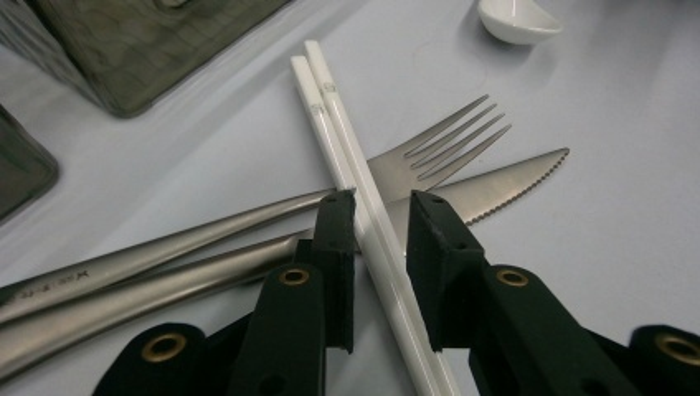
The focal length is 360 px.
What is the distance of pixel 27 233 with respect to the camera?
123mm

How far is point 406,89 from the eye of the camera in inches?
6.79

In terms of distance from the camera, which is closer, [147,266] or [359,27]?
[147,266]

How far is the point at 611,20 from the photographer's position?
217mm

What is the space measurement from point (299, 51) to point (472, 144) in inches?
3.79

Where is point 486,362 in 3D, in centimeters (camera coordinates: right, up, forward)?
(2.6, -3.1, 6.8)

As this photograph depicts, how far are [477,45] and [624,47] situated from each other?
0.295 feet

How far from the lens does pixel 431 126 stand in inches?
6.39

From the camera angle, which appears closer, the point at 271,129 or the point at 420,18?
the point at 271,129

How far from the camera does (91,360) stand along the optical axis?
10.5 cm

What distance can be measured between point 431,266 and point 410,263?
1.7 centimetres

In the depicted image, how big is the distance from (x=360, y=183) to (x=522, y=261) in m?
0.067

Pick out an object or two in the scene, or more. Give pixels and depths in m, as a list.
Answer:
- serrated steel knife [510,177]: 0.149 m
- steel fork [397,174]: 0.146 m

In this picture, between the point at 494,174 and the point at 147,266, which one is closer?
the point at 147,266

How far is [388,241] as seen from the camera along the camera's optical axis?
0.110m

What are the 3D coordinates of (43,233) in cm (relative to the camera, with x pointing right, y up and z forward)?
(-10.6, -1.3, 12.3)

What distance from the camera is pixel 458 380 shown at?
11.1 centimetres

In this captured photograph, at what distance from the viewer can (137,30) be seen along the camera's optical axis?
0.130 metres
